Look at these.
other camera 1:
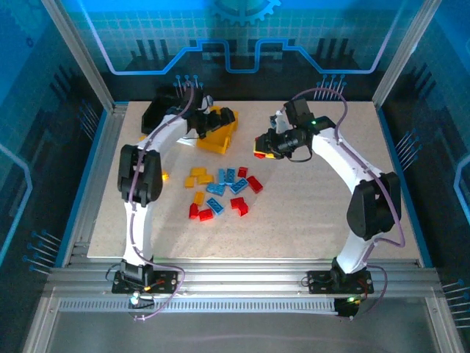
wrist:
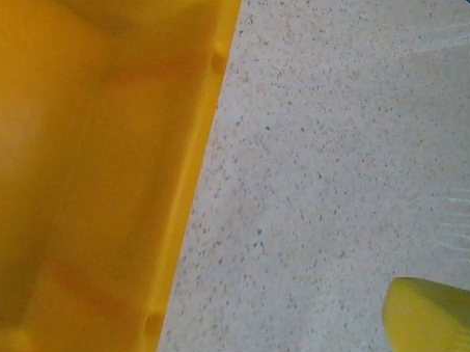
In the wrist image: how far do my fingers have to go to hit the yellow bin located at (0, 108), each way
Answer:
7.6 cm left, then 1.1 cm up, then 8.8 cm forward
